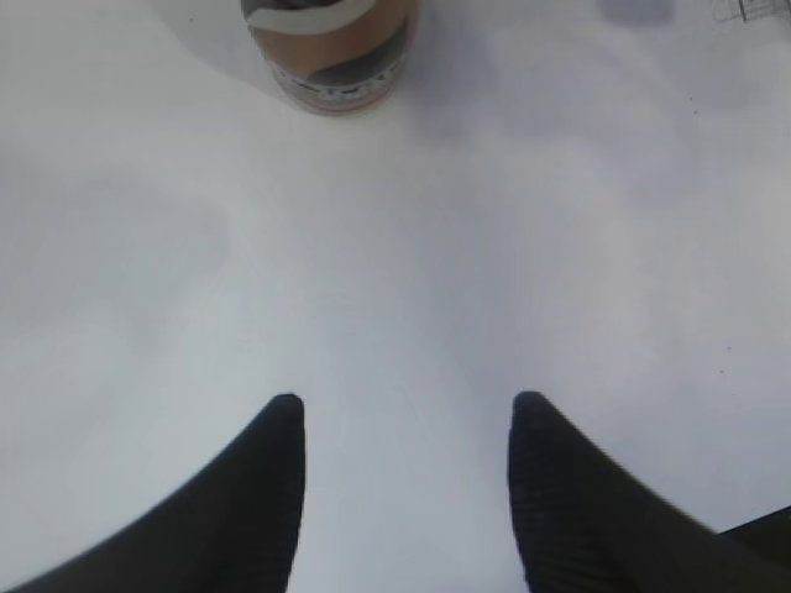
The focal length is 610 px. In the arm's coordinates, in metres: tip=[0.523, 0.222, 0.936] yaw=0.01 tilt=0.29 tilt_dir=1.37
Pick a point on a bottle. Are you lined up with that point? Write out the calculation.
Bottle: at (336, 52)
Spot straight below the gripper: (381, 314)
Gap right in the image ≈ -0.017 m
Gap up in the image ≈ 0.093 m
Image right, in the arm's axes = (cos(yaw), sin(yaw)) = (cos(0.01), sin(0.01)) = (1.000, 0.010)
Image up, in the arm's axes = (-sin(yaw), cos(yaw)) = (-0.010, 1.000)
Move = gap right × image right + gap up × image up = -0.017 × (1.000, 0.010) + 0.093 × (-0.010, 1.000) = (-0.018, 0.093) m
Goal = tip + move = (0.523, 0.222) + (-0.018, 0.093) = (0.505, 0.315) m
Distance to move = √((-0.018)² + 0.093²) = 0.095 m
Lined up (within 0.02 m)? 0.095 ≥ 0.02, so no
